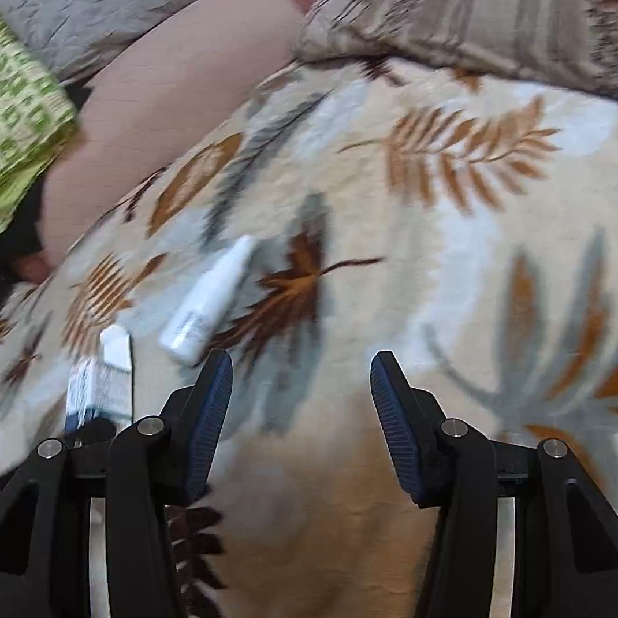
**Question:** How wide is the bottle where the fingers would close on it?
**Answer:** 27 millimeters

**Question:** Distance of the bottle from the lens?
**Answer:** 211 millimeters, roughly.

